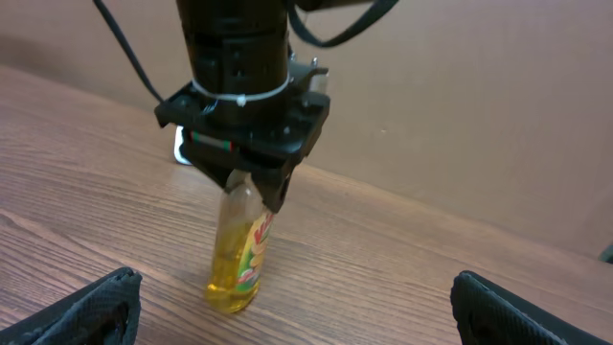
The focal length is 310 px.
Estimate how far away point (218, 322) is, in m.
0.28
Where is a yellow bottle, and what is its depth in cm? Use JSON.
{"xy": [245, 217], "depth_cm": 24.3}
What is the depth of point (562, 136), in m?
0.53
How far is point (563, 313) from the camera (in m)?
0.42
